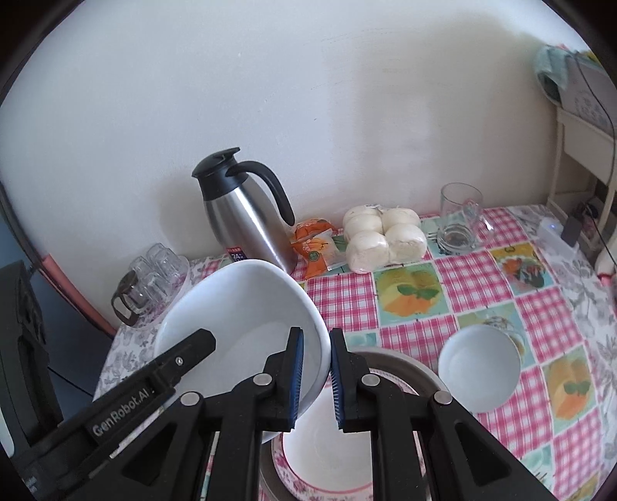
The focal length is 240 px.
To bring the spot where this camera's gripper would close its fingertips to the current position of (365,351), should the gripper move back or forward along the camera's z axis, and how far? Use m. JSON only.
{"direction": "forward", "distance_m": 0.139}

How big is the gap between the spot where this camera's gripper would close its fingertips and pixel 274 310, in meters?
0.036

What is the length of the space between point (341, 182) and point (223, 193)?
25.8cm

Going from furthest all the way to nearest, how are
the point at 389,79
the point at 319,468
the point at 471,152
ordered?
the point at 471,152 → the point at 389,79 → the point at 319,468

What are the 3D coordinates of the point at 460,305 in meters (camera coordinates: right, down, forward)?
(0.234, 0.053, 0.321)

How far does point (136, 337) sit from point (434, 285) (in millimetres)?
719

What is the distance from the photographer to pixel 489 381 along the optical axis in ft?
0.699

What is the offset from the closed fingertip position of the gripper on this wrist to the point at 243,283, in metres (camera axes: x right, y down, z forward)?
(-0.046, -0.028, 0.020)

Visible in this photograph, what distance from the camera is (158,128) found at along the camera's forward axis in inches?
15.30

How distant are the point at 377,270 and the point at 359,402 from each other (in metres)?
0.372

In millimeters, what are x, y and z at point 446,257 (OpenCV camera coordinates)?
(253, -26, 396)

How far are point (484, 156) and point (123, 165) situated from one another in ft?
3.021

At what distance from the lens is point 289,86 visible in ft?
1.130

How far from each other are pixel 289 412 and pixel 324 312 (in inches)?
13.08

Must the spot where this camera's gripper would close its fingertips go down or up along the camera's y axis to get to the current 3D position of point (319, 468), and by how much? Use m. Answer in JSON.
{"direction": "down", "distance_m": 0.191}

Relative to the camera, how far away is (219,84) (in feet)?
1.091

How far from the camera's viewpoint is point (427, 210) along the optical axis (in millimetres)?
517

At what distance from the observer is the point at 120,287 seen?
19.20 inches

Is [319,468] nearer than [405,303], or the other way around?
[319,468]

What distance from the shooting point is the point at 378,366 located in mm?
253

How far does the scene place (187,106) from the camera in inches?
14.18

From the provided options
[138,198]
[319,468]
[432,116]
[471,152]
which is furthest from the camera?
[138,198]

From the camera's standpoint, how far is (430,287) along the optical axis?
36.2 centimetres

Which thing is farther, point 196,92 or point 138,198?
point 138,198

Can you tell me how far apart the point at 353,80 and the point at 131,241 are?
798mm

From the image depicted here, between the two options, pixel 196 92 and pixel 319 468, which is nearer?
pixel 319 468

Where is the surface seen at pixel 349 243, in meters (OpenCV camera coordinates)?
(0.064, -0.047, 0.402)
